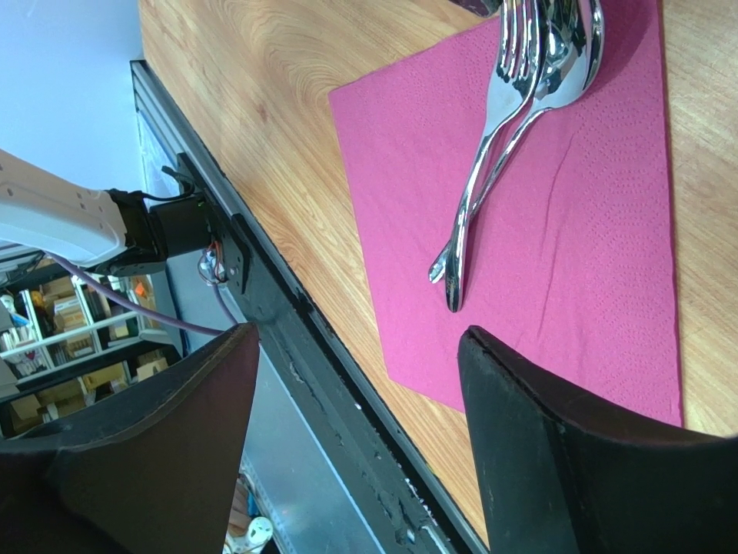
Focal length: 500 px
Q: Which has the larger depth value, the napkin at <587, 230> or the surface at <336, 107>? Return JSON.
A: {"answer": "surface at <336, 107>"}
Q: Of the surface at <51, 47> and the surface at <659, 532>, which has the smaller depth? Return JSON.
A: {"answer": "surface at <659, 532>"}
Q: What is the depth value of the surface at <115, 251>? [centimetres] Return JSON.
A: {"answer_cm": 47.7}
Q: Is the surface at <213, 457> in front of the surface at <477, 237>, as seen from the camera? Return JSON.
A: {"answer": true}
Q: How far into the scene is the surface at <401, 95>, counting from the camera? [centimetres] Return JSON.
A: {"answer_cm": 26.1}
